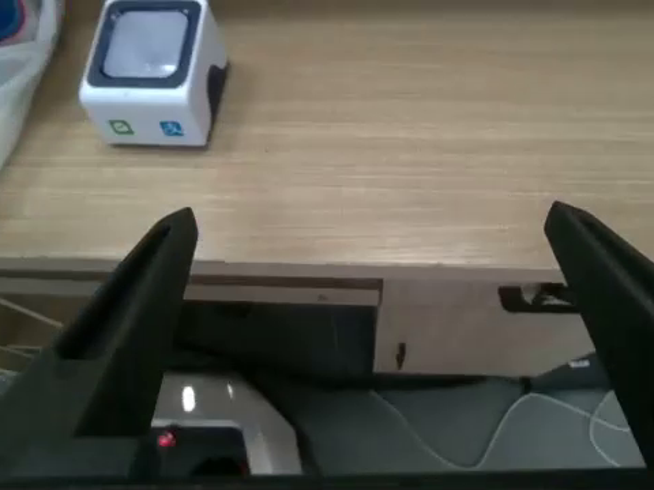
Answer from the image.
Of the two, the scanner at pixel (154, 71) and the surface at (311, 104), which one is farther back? The surface at (311, 104)
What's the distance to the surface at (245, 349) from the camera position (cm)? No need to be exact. Around 94 centimetres
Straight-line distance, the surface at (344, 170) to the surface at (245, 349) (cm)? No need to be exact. Around 67 centimetres
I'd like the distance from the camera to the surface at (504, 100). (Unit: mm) Around 397 millimetres
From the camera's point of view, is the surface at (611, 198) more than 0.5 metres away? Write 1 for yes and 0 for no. 0
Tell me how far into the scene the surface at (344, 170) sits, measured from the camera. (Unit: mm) Around 365 millimetres
